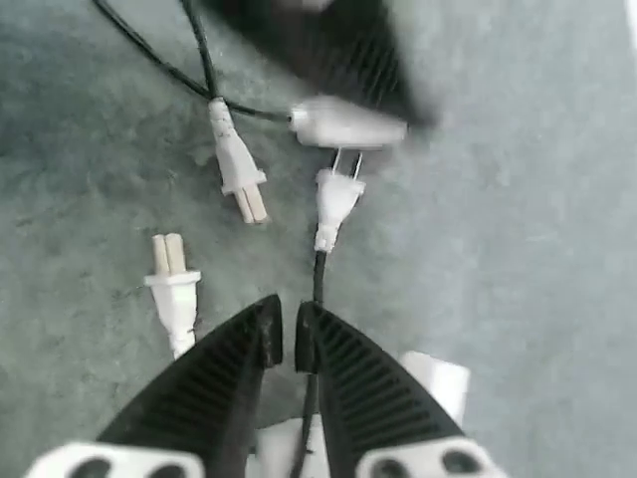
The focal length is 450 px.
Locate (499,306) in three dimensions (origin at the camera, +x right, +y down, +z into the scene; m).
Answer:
(0.107, 0.042, 0.282)

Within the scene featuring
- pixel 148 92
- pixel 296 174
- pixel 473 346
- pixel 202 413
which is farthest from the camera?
pixel 473 346

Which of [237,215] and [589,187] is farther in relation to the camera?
[589,187]

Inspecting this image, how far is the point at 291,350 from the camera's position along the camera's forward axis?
212 millimetres

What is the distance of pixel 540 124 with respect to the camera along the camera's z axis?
31.9 centimetres

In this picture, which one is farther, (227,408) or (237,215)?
(237,215)

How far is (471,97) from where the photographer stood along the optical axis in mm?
287

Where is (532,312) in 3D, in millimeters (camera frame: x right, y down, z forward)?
(135, 48, 296)

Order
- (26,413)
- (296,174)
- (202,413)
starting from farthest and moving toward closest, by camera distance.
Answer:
(296,174)
(26,413)
(202,413)

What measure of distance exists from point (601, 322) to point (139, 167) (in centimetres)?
33.0

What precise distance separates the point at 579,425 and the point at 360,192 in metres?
0.233

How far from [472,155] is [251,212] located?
0.157 m

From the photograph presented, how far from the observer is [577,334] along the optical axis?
318mm

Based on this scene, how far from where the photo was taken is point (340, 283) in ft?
0.747

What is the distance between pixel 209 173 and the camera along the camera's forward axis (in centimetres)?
20.0

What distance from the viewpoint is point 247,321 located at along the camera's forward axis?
0.117m

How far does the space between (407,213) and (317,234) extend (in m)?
0.061

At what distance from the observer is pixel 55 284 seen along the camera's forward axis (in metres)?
0.168

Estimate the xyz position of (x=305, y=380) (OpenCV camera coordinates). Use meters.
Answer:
(-0.011, 0.067, 0.213)

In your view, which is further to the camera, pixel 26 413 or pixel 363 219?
pixel 363 219

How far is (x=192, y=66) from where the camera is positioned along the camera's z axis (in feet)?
0.659

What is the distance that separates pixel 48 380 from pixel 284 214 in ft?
0.378

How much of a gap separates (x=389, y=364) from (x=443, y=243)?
0.173 m
